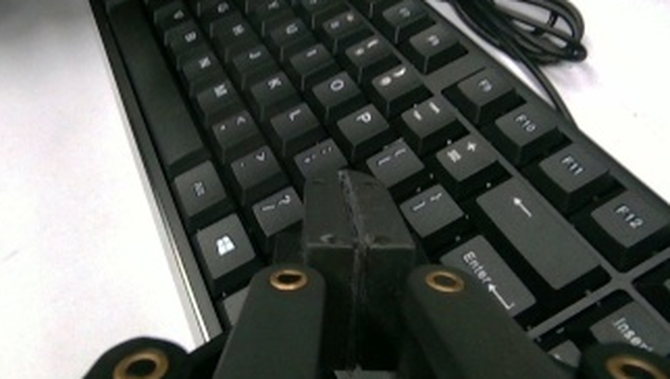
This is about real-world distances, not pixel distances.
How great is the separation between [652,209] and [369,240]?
9.1 centimetres

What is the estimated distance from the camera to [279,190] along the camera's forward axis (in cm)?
14.7

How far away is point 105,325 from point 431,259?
0.107 m

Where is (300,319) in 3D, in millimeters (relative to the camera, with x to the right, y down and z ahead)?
(-5, 18, 62)

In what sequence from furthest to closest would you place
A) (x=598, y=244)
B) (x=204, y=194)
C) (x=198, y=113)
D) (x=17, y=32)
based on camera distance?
(x=17, y=32), (x=198, y=113), (x=204, y=194), (x=598, y=244)

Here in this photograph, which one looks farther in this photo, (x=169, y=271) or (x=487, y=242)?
(x=169, y=271)

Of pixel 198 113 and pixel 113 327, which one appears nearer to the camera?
pixel 113 327

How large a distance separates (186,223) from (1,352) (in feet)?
0.251

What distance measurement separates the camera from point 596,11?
0.199m

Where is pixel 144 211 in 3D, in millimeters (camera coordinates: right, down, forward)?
(-73, 8, 167)

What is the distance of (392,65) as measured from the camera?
168 millimetres

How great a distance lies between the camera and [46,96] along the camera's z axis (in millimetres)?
206

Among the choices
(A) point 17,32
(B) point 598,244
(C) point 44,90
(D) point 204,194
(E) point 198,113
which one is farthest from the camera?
(A) point 17,32

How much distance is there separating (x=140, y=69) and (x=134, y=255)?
0.080 m

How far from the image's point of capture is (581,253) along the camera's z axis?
122 millimetres

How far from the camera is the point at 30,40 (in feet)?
0.757

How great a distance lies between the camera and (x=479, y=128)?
0.151 meters

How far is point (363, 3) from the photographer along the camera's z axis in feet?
0.609

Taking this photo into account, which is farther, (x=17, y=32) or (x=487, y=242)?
(x=17, y=32)

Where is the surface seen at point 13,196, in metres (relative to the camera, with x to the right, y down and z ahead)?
(-0.134, 0.003, 0.176)

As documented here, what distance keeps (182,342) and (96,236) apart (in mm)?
56

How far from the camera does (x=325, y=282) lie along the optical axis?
77 millimetres

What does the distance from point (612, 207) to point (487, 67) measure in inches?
2.35
